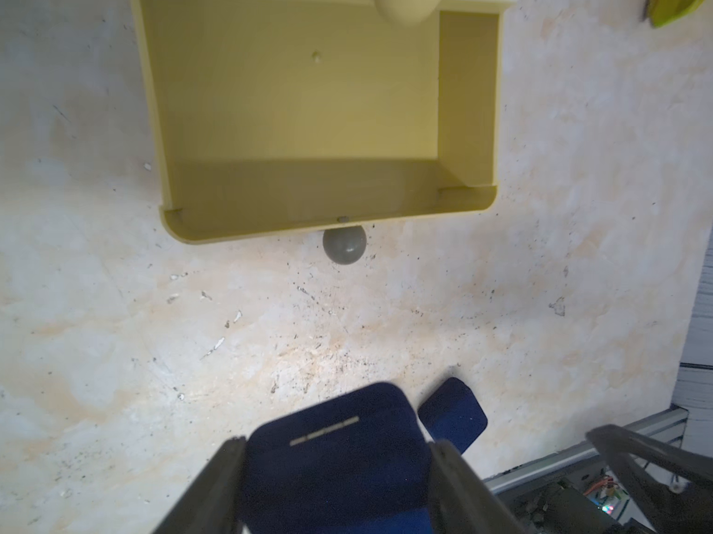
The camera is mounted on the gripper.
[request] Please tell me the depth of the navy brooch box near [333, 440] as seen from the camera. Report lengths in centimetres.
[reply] 8.4
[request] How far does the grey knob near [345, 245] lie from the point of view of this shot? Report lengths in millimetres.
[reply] 194
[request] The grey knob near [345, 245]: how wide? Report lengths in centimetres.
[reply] 2.7
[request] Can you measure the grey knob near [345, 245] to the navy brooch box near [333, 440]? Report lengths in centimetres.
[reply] 12.4
